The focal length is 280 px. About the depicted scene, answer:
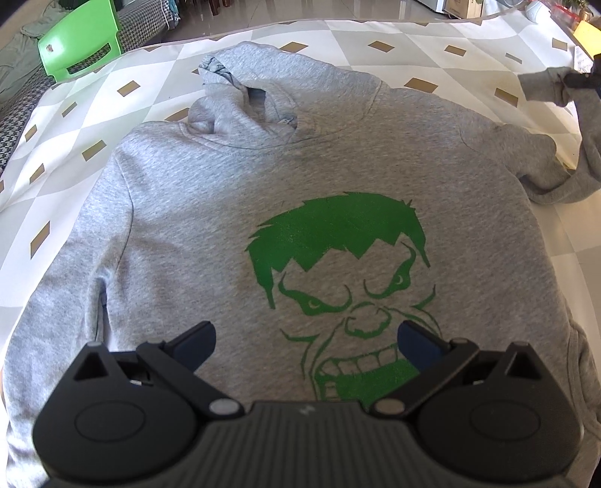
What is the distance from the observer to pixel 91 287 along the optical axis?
178mm

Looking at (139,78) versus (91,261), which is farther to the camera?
(139,78)

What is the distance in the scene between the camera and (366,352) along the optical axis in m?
0.16

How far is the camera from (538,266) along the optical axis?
162 millimetres

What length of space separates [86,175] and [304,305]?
0.37 metres

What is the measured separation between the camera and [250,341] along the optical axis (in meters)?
0.17

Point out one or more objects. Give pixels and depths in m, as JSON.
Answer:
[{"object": "hoodie", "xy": [210, 210], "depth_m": 0.223}, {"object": "green face graphic", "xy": [346, 285], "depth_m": 0.186}]

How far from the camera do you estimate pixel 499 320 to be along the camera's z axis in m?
0.16

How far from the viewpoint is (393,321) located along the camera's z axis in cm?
17.0

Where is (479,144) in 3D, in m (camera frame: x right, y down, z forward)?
(0.176, -0.115, 0.227)

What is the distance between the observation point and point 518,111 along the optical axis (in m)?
0.29

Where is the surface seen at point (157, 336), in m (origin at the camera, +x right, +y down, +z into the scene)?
(-0.106, 0.056, 0.174)

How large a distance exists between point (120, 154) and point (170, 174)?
0.06m

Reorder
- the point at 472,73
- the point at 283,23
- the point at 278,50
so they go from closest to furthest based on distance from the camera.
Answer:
the point at 278,50, the point at 472,73, the point at 283,23

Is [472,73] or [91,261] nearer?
[91,261]

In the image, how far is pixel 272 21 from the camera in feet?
4.00

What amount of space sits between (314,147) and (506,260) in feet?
0.61

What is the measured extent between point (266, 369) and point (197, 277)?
86 mm
